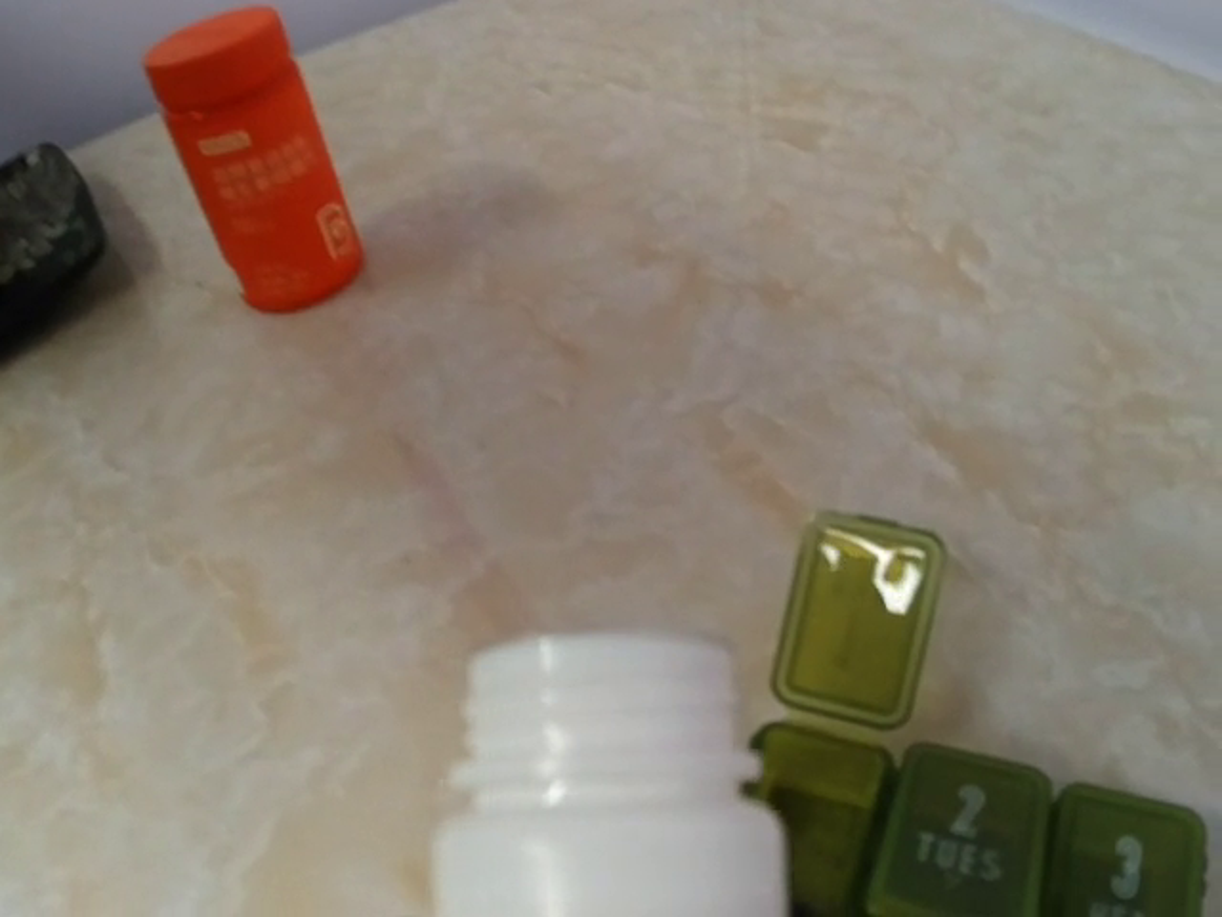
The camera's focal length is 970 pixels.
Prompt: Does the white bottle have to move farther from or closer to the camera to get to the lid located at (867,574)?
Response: farther

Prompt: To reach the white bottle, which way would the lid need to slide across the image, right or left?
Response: left

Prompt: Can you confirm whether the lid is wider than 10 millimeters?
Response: yes

